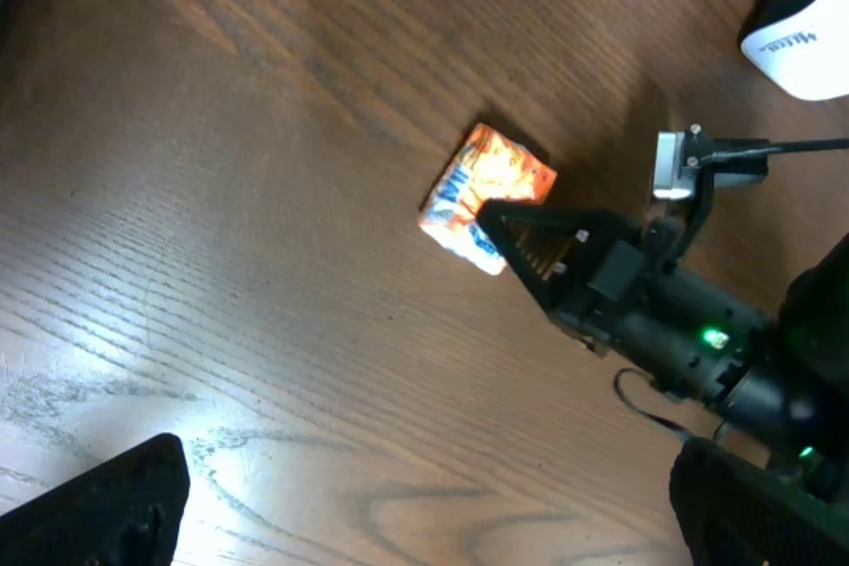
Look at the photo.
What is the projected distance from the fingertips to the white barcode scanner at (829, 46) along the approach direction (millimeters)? Approx. 283 millimeters
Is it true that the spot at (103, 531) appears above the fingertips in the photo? No
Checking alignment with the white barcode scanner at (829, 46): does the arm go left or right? Right
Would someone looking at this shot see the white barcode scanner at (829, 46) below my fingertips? No
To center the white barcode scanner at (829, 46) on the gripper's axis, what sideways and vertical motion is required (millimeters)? 255 millimeters to the right, 67 millimeters up
